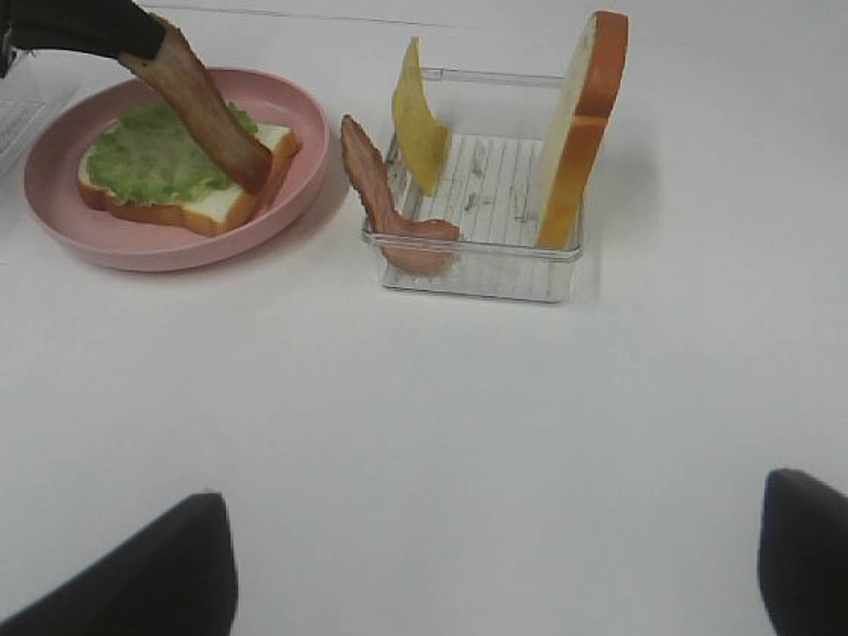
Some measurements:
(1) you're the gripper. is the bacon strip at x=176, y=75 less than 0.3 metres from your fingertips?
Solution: No
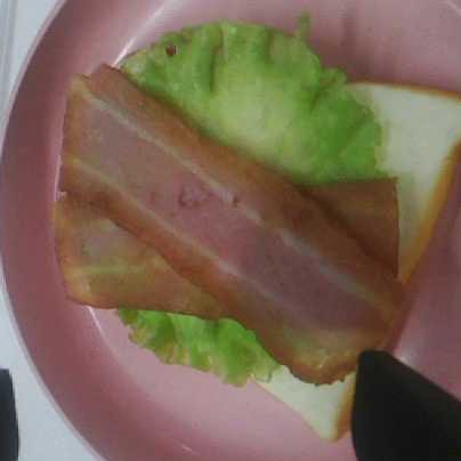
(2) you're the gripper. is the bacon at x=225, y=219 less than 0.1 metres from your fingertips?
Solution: Yes
